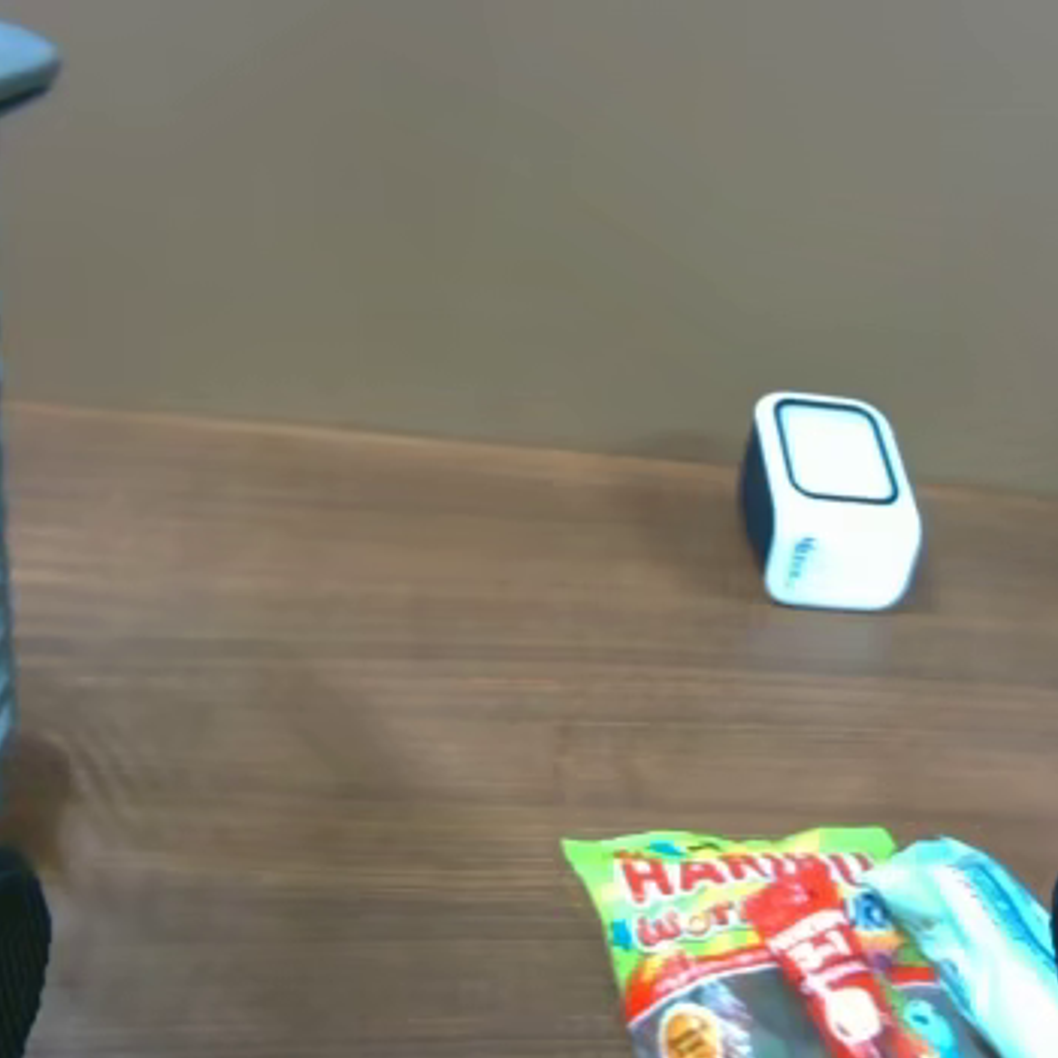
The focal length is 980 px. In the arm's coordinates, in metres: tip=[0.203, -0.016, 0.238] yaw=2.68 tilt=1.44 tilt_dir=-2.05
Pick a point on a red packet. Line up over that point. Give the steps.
Red packet: pixel (799, 920)
Going straight down, the gripper lands: below the picture
Error right in the picture ≈ 0.122 m
Error up in the picture ≈ 0.158 m
Picture right, in the arm's axes = (cos(yaw), sin(yaw)) = (cos(2.68), sin(2.68)) = (-0.895, 0.445)
Picture up, in the arm's axes = (-sin(yaw), cos(yaw)) = (-0.445, -0.895)
Move = error right * picture right + error up * picture up = 0.122 * (-0.895, 0.445) + 0.158 * (-0.445, -0.895) = (-0.179, -0.087) m
New position = tip + move = (0.203, -0.016) + (-0.179, -0.087) = (0.024, -0.103) m
Distance to move = sqrt((-0.179)^2 + (-0.087)^2) = 0.199 m
Already lined up (within 0.02 m)? 0.199 >= 0.02, so no
